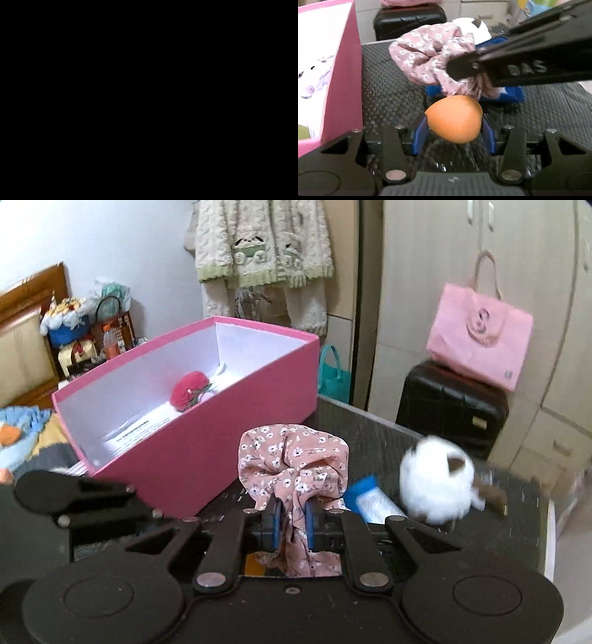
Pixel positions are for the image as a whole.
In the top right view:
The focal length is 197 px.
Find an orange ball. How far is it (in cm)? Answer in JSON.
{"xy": [454, 119], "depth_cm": 13.4}
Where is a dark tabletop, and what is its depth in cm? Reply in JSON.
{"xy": [392, 78], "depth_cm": 29.4}
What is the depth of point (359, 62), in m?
0.290
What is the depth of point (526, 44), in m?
0.086
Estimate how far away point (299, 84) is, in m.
0.213
